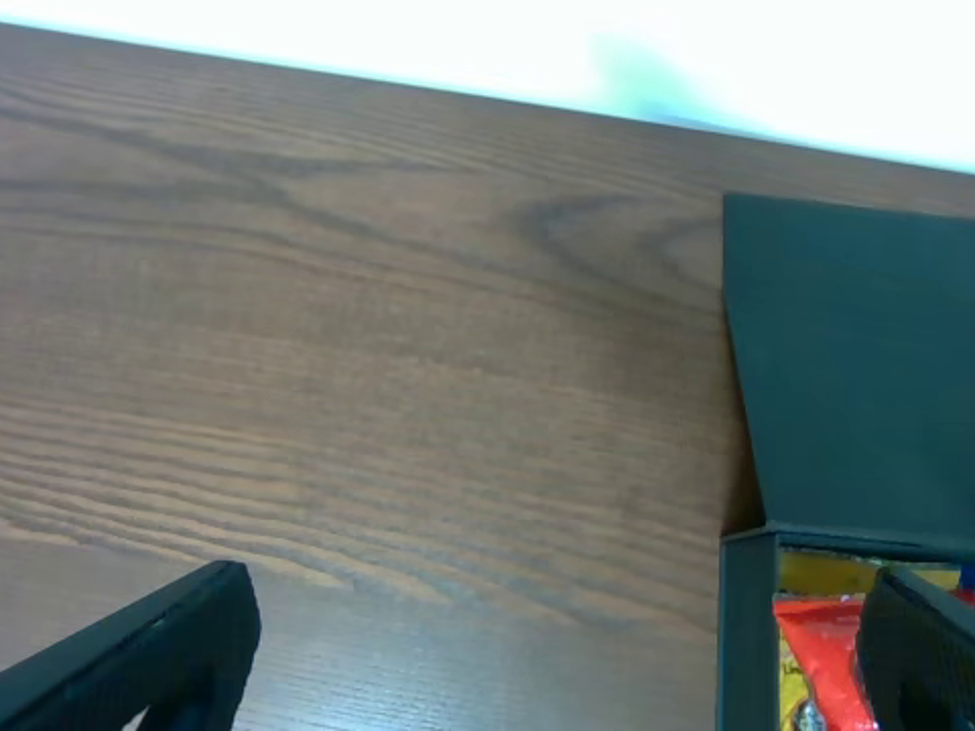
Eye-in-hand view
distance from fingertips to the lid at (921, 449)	34.3 centimetres
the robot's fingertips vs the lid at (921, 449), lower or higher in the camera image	lower
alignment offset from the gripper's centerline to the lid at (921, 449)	20.6 centimetres to the right and 13.2 centimetres down
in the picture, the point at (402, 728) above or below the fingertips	below
